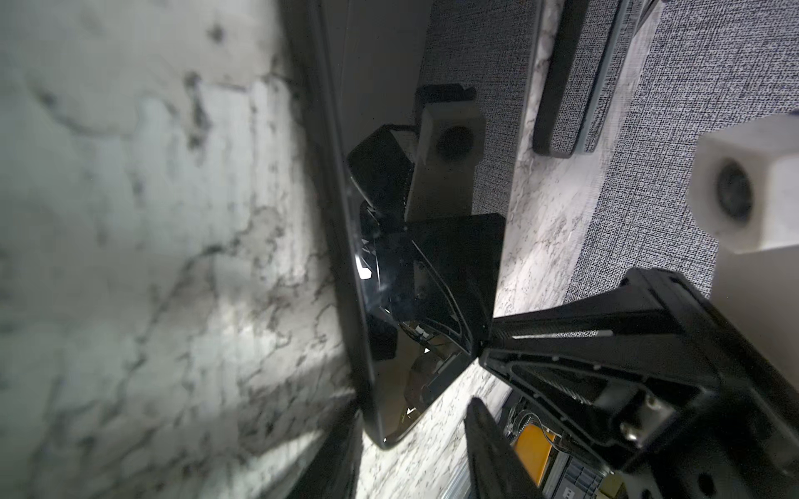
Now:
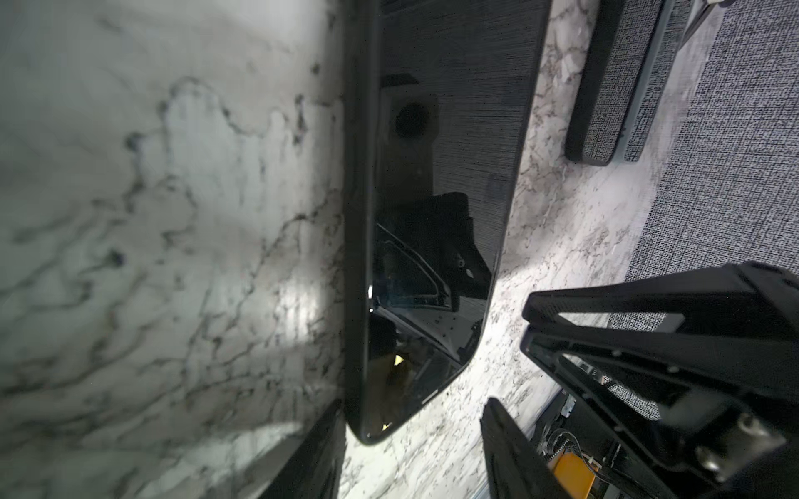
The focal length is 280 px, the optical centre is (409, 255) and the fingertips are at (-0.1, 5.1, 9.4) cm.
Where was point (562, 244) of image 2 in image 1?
[527, 238]
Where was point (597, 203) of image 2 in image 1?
[558, 194]
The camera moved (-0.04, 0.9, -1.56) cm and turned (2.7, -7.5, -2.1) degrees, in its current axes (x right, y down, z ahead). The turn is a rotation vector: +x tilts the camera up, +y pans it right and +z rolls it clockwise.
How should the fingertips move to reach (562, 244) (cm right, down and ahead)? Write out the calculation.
Match in image 1: (527, 238)
Lens distortion: small
Corrected for the turn = (527, 238) rotated by (-2.7, 7.5, 2.1) degrees = (573, 256)
Parallax in y = 256 - 244 = 12 px
Pixels from centre = 256 - 255 = 1 px
Depth = (focal length * move down - pixels from centre * move ahead) / parallax = (280 * 0.9 - 1 * (-1.56)) / 12 = (252 - (-1.56)) / 12 = 253.56 / 12 = 21.1 cm
Right of the camera = (x - centre x) * depth / focal length = (562 - 409) * 21.1 / 280 = 11.5 cm
Down from the camera = (y - centre y) * depth / focal length = (244 - 255) * 21.1 / 280 = -0.8 cm
Offset = (right, down, depth) - fingertips = (11.5, -0.8, 21.1) - (-0.1, 5.1, 9.4) = (11.6, -5.9, 11.7) cm
Between the fingers? no
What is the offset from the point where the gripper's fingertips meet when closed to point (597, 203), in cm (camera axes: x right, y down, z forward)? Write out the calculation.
Match in image 1: (558, 194)
Lens distortion: small
Corrected for the turn = (558, 194) rotated by (-2.7, 7.5, 2.1) degrees = (609, 210)
Parallax in x = 609 - 597 = 12 px
Pixels from centre = 609 - 409 = 200 px
Depth = (focal length * move right - pixels from centre * move ahead) / parallax = (280 * (-0.04) - 200 * (-1.56)) / 12 = (-11.2 - (-312)) / 12 = 300.8 / 12 = 25.1 cm
Right of the camera ~ 16.8 cm
Down from the camera ~ -4.5 cm
Offset = (right, down, depth) - fingertips = (16.8, -4.5, 25.1) - (-0.1, 5.1, 9.4) = (16.9, -9.6, 15.7) cm
Between the fingers? no
